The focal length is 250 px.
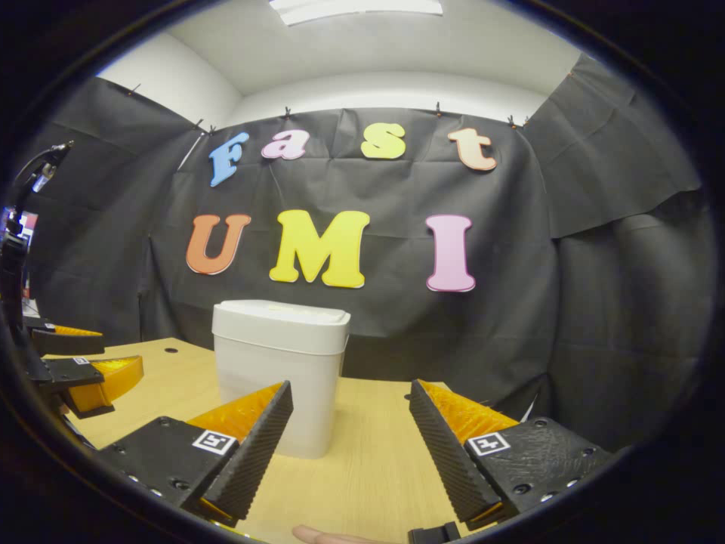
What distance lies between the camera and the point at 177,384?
1.437 feet

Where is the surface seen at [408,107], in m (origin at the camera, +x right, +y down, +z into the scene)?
(0.245, -0.964, 0.948)

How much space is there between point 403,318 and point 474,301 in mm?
252

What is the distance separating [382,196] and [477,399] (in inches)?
36.50

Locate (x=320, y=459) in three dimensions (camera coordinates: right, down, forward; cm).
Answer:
(-7.2, 37.4, 29.6)

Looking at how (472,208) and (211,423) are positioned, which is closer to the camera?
(211,423)

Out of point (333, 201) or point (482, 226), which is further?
point (333, 201)

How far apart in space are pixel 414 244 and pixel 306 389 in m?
0.65

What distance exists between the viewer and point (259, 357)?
28.6 centimetres

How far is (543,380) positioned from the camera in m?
0.63

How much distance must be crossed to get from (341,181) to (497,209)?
23.96 inches

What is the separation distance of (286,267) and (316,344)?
61.3 centimetres

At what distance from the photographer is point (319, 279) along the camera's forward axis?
2.739 feet

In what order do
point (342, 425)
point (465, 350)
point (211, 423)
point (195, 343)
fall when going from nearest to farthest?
point (211, 423) → point (342, 425) → point (465, 350) → point (195, 343)

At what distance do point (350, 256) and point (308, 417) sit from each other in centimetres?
62.9

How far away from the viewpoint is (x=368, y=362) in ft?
2.53

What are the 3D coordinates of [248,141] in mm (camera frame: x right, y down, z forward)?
(-591, -788, 990)

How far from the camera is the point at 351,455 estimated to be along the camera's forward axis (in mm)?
319

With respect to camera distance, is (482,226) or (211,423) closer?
(211,423)

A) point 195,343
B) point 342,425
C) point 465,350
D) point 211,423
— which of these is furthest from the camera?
point 195,343

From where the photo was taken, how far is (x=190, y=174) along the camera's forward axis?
961mm

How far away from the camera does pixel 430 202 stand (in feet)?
2.72

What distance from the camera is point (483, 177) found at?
0.80m
